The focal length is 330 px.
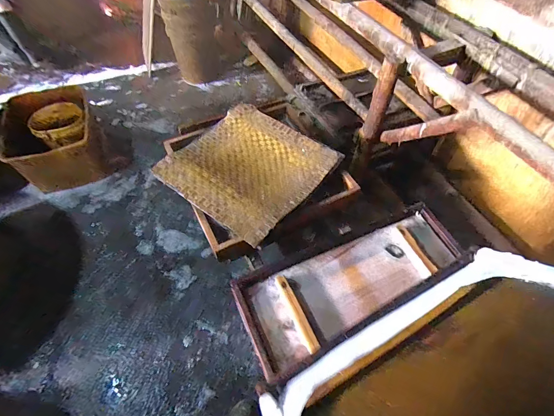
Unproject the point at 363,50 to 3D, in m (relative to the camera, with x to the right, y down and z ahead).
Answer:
(0.483, -0.866, 1.824)

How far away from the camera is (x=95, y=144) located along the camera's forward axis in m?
2.204

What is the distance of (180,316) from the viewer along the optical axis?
4.712ft

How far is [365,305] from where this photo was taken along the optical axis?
720 millimetres

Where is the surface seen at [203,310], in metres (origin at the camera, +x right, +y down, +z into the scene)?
(-0.322, 0.454, 1.449)

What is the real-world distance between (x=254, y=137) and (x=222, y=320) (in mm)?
788

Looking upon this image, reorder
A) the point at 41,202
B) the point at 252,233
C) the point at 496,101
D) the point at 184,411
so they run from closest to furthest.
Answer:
the point at 252,233 < the point at 184,411 < the point at 496,101 < the point at 41,202

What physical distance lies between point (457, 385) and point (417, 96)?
4.713 feet

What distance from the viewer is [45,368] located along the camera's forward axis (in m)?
1.287

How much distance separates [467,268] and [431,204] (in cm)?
123.0

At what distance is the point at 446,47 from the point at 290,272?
1177 millimetres

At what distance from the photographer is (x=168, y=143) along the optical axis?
1.321 m

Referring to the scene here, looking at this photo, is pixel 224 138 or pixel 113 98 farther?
pixel 113 98

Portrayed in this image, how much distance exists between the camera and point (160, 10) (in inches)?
95.80

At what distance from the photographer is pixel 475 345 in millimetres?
487

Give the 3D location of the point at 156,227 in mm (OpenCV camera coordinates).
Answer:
(-625, 104, 1731)

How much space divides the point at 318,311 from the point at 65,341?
118.8 centimetres

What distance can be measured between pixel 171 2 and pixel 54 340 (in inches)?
90.17

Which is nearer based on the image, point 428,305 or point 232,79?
point 428,305

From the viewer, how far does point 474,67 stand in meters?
1.325

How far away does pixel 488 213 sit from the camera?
154.6 centimetres

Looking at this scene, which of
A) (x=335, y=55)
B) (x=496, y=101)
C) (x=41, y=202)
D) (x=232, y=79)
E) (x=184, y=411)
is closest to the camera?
(x=184, y=411)

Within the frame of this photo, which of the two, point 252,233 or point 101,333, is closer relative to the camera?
point 252,233
